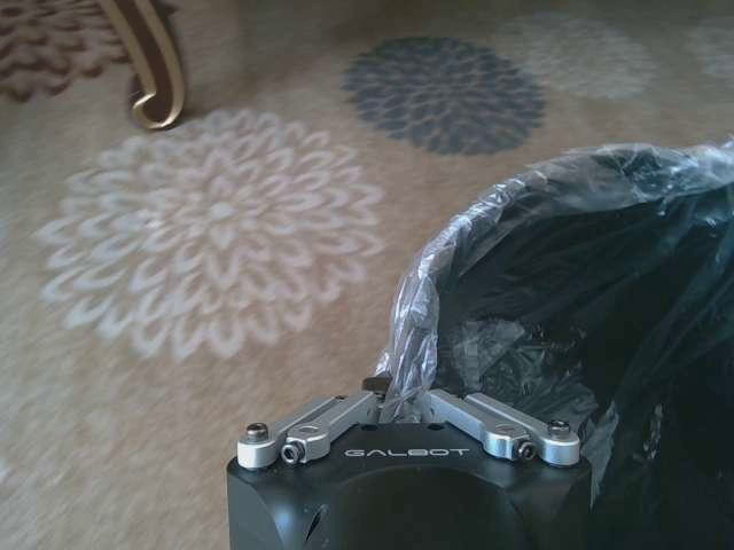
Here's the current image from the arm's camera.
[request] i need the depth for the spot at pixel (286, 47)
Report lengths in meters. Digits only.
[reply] 0.865
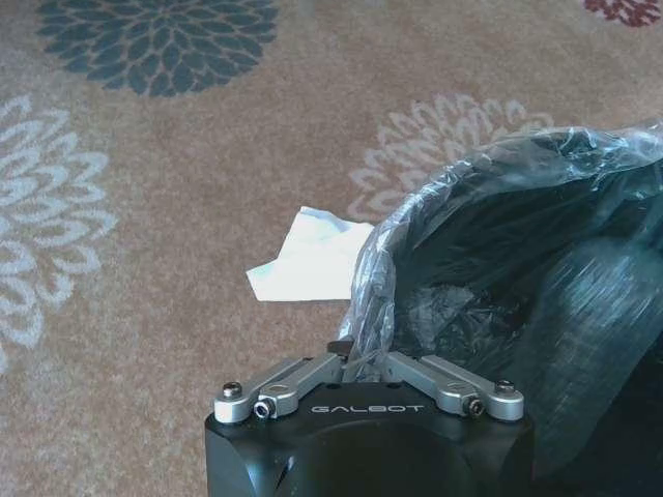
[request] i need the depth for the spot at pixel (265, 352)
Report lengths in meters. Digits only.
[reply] 0.465
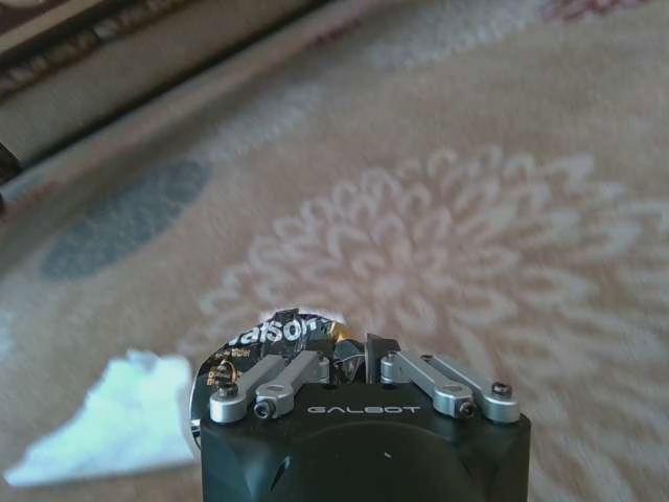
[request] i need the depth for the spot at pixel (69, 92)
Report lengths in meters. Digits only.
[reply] 1.549
